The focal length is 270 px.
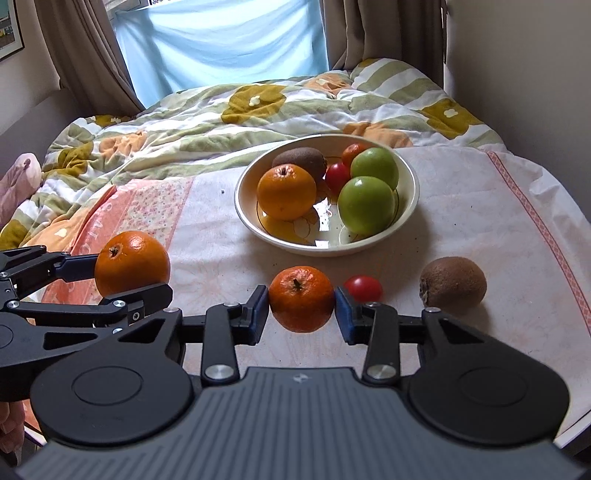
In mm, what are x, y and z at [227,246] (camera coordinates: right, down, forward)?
(-77, 21, 288)

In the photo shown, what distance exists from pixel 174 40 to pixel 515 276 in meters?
1.714

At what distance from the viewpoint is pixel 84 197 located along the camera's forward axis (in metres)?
0.768

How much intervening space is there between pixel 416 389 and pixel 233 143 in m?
0.840

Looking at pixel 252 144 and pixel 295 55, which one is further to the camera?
pixel 295 55

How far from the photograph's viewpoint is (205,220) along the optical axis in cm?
32.3

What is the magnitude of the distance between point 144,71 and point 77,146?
25.25 inches

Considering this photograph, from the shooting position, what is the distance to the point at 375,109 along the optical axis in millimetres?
795

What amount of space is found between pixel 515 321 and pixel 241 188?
314 millimetres

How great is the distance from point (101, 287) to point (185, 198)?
0.231 meters

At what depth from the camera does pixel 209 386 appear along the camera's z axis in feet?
0.177

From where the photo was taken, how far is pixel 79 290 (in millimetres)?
265

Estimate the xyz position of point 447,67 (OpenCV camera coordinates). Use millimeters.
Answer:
(759, -814, 1078)

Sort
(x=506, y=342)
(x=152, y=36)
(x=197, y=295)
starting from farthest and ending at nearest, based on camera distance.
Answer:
1. (x=152, y=36)
2. (x=197, y=295)
3. (x=506, y=342)

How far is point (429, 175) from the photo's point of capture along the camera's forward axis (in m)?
0.329

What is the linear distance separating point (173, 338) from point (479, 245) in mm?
284

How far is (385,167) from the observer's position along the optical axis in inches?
10.61

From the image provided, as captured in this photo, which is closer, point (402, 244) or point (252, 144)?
point (402, 244)

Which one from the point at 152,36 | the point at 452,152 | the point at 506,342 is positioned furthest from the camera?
the point at 152,36

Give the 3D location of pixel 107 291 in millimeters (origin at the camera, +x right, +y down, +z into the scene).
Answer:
(-125, 42, 145)

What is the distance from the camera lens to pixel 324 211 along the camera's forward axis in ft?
0.978

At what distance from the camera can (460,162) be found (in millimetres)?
340
